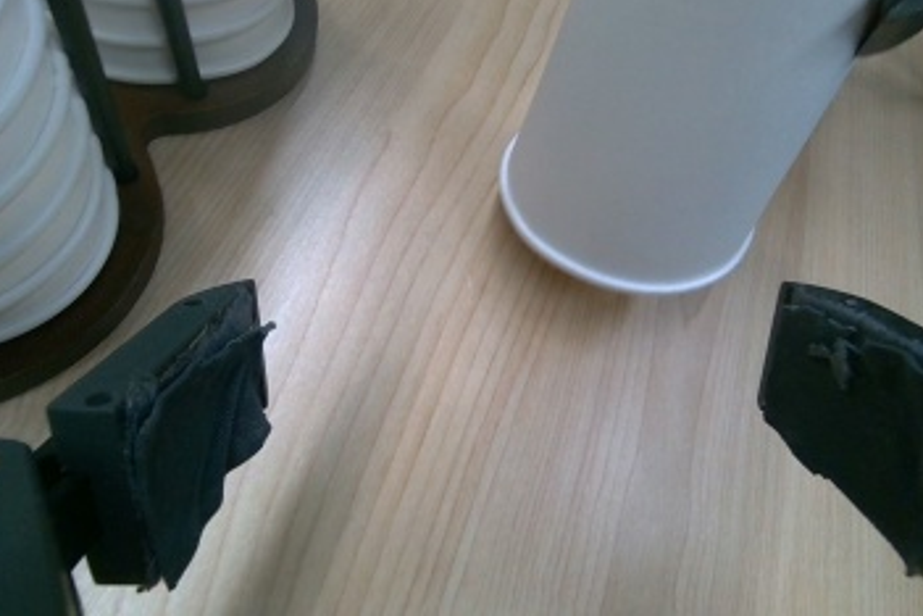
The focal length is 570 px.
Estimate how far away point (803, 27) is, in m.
0.12
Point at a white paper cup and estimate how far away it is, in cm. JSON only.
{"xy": [698, 69], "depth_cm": 12.5}
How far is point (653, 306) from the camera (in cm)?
20.7
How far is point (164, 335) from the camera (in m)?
0.07
